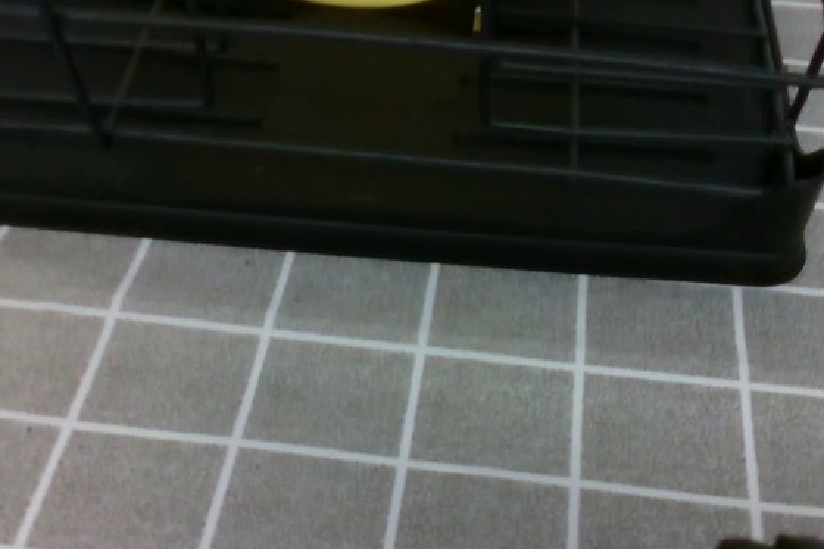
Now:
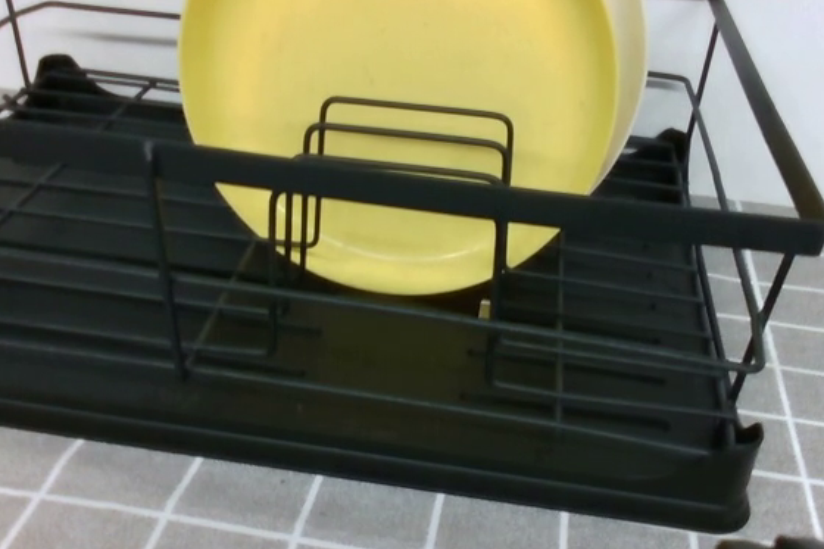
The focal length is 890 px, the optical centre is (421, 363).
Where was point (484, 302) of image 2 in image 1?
[479, 10]
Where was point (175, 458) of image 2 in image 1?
[119, 242]
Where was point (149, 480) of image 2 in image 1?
[90, 272]
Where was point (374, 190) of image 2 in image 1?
out of view
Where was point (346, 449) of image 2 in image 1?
[318, 220]
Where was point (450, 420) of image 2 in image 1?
[442, 173]
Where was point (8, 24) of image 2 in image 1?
out of view
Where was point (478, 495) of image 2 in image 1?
[480, 263]
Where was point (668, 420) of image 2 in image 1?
[710, 150]
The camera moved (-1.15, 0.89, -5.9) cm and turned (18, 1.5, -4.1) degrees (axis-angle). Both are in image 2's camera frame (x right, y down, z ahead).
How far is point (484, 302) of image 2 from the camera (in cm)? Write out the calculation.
In image 1: (479, 10)
Lens distortion: small
Corrected for the turn = (479, 10) rotated by (-18, -1.5, 4.1) degrees = (466, 310)
Disparity in x = 466 - 484 = -18 px
Pixels from centre = 466 - 421 = 45 px
Depth = (focal length * move right - pixels from centre * move ahead) / disparity = (890 * (-1.15) - 45 * (-5.9)) / (-18) = (-1023.5 - (-265.5)) / (-18) = -758 / (-18) = 42.1 cm
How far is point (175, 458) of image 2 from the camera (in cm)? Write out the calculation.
In image 1: (119, 242)
Lens distortion: small
Corrected for the turn = (119, 242) rotated by (-18, -1.5, 4.1) degrees = (91, 501)
Disparity in x = 91 - 175 = -84 px
Pixels from centre = 91 - 421 = -330 px
Depth = (focal length * move right - pixels from centre * move ahead) / disparity = (890 * (-1.15) - (-330) * (-5.9)) / (-84) = (-1023.5 - 1947) / (-84) = -2970.5 / (-84) = 35.4 cm
